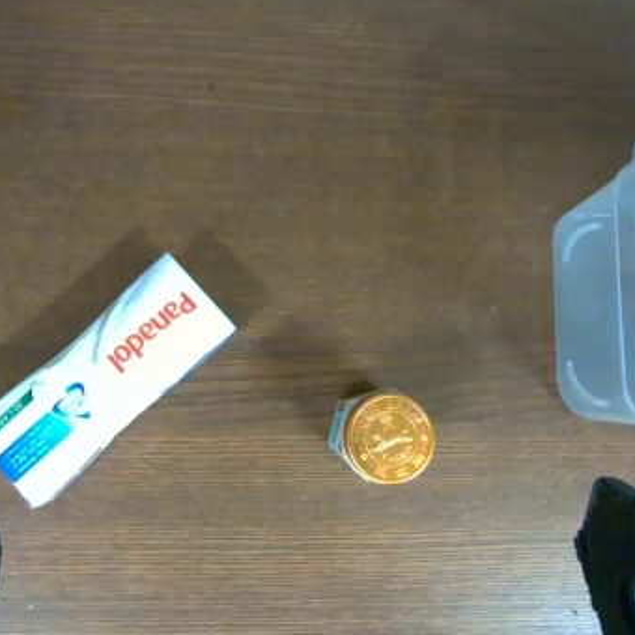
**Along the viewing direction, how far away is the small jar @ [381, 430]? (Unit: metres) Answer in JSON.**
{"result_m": 0.262}

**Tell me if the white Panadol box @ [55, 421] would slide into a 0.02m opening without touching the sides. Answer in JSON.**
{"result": false}

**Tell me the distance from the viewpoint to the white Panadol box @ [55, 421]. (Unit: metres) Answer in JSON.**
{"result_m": 0.271}

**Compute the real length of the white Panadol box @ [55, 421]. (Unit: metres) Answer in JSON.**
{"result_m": 0.118}

